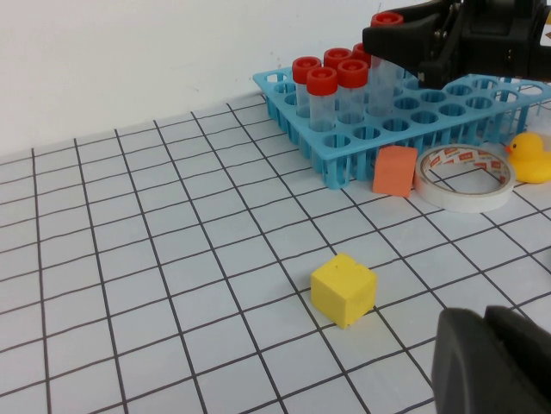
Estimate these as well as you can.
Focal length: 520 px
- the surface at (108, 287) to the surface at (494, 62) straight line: 35 cm
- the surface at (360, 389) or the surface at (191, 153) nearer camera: The surface at (360, 389)
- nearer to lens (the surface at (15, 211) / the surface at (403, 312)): The surface at (403, 312)
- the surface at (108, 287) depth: 43 cm
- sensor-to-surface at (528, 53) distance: 39 cm
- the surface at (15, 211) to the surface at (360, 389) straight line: 38 cm
